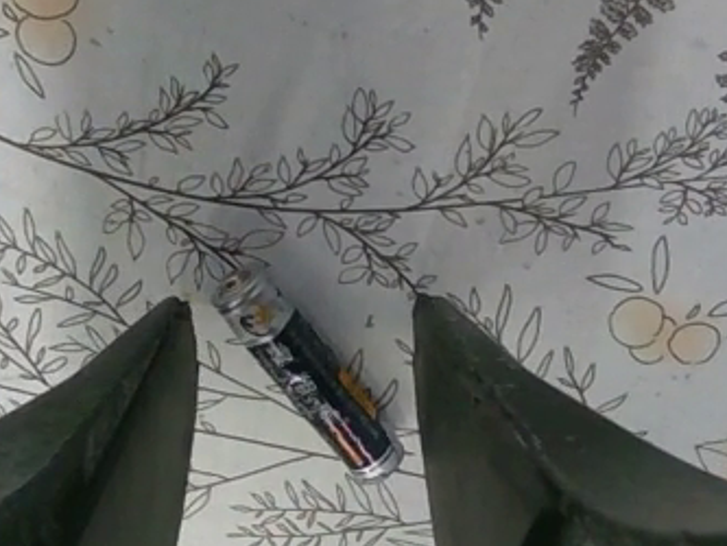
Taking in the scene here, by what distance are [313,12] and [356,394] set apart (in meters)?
0.064

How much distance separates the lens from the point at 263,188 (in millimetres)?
144

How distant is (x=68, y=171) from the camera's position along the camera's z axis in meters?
0.143

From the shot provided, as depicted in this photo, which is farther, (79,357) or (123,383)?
(79,357)

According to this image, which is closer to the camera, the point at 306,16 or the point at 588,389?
the point at 306,16

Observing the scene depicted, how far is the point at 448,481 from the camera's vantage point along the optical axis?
0.373ft

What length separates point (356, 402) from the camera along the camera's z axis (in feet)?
0.524

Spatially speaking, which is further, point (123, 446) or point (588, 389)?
point (588, 389)

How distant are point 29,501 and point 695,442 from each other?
0.417ft

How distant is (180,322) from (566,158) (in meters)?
0.062

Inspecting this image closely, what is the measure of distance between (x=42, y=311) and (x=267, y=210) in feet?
0.139

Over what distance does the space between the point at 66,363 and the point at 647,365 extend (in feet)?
0.319

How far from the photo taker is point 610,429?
9.4 centimetres

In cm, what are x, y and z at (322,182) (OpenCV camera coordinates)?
(-0.7, -1.4, 14.4)

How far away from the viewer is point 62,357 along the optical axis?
0.521 ft

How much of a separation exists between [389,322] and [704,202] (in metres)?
0.052

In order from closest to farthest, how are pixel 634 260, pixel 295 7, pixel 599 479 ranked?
pixel 599 479, pixel 295 7, pixel 634 260

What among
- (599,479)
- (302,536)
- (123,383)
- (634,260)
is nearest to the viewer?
(599,479)

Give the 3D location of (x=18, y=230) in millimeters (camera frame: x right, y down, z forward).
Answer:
(-55, -7, 147)

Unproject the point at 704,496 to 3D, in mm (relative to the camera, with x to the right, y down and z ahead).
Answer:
(26, 17, 74)

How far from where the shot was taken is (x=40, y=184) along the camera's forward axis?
14.4 cm

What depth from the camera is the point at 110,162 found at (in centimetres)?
14.2

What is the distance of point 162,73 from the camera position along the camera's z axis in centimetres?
13.5
